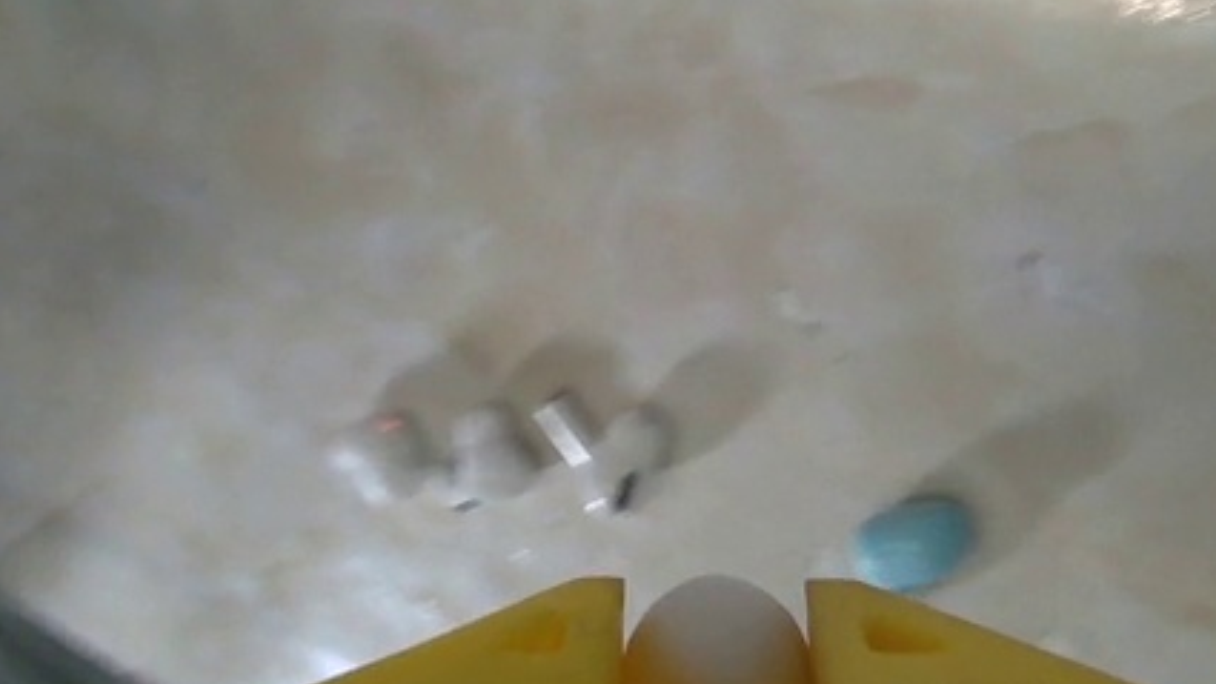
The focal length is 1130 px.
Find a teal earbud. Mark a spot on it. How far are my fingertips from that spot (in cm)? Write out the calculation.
Where the fingertips would meet: pixel (715, 637), depth ≈ 9.3 cm
Teal earbud: pixel (911, 539), depth ≈ 21.2 cm
Forward = object depth − fingertip depth = 21.2 − 9.3 = 11.9 cm
Right of the fingertips ≈ 3.8 cm
Down from the fingertips ≈ 2.6 cm
Distance = √(forward² + right² + down²) = √(11.9² + 3.8² + 2.6²) = 12.8 cm
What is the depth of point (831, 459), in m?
0.228
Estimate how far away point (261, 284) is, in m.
0.299
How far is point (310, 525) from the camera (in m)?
0.309
